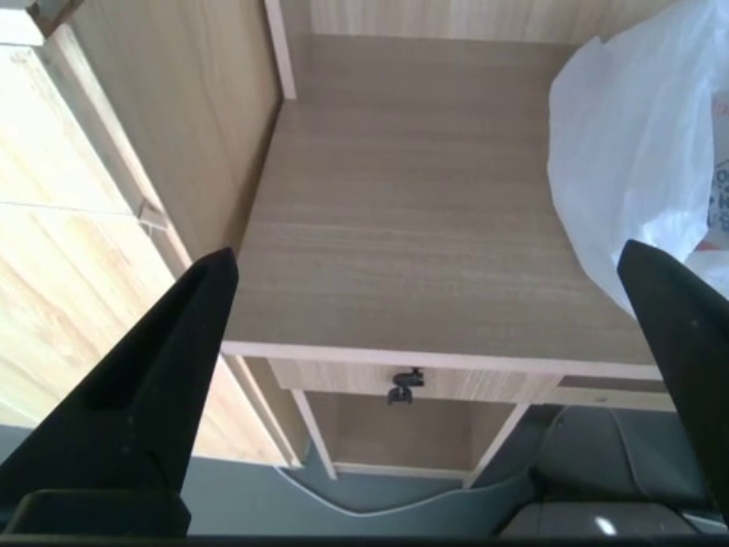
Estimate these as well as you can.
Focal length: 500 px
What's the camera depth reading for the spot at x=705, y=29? 16.5in
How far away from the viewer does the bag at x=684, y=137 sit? 14.4in
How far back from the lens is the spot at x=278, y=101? 24.4in
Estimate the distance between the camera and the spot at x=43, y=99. 11.4in
